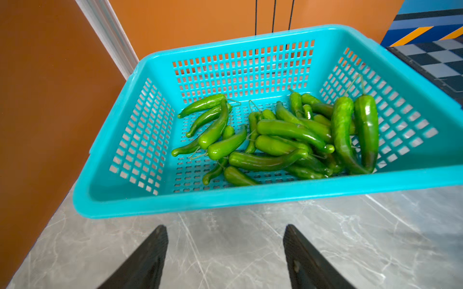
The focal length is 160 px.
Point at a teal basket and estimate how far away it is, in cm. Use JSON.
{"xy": [132, 180], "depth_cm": 20.1}
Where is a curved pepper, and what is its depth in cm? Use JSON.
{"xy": [209, 101], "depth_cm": 30.6}
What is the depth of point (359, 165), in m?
0.18
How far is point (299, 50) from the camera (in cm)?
28.0
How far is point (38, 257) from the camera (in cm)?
21.0
